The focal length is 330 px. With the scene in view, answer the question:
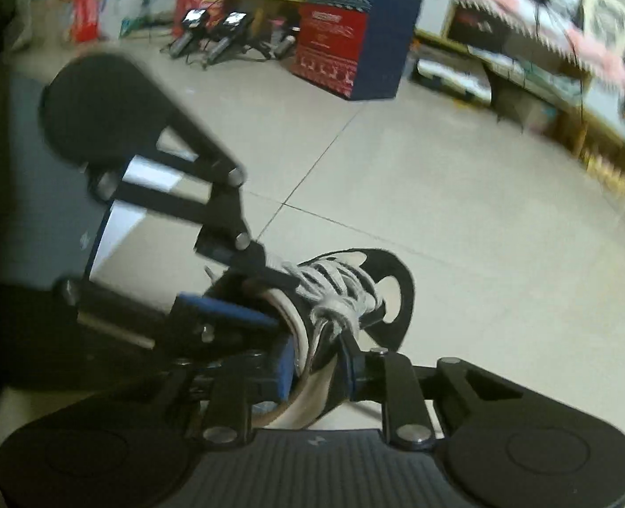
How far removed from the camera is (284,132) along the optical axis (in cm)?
51.6

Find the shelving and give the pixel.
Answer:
[595, 105]

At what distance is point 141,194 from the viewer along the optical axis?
112 millimetres

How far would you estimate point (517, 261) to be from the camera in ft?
1.273

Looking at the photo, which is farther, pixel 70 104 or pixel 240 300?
pixel 240 300

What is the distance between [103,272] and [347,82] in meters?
0.632

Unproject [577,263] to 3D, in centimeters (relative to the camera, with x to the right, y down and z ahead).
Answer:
(44.8, 1.5, 42.2)

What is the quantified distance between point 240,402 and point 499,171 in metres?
0.697

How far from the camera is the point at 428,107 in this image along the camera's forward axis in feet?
2.629

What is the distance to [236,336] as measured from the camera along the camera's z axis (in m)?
0.156

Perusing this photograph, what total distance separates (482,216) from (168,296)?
435mm

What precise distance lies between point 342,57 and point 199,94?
1.058ft

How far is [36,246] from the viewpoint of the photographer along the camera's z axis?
88 millimetres

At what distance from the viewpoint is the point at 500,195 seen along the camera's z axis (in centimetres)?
51.6

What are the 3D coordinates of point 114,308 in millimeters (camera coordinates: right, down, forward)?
(-79, 21, 113)

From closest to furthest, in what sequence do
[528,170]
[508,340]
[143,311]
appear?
1. [143,311]
2. [508,340]
3. [528,170]

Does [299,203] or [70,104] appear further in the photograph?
[299,203]

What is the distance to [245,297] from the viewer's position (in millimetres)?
175
